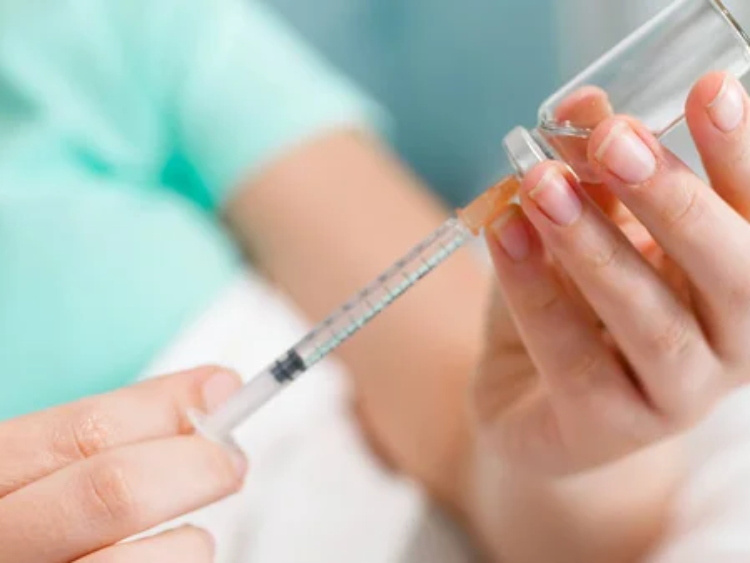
Find the true width of the syringe barrel at column 383, row 291. -> approx. 0.7 centimetres
If I'm looking through this camera, how far away is the syringe barrel at column 383, row 291? -> approx. 35.3 centimetres
How far is it from the syringe barrel at column 383, row 291 over to the syringe at column 373, row 296? -> approx. 0.3 centimetres
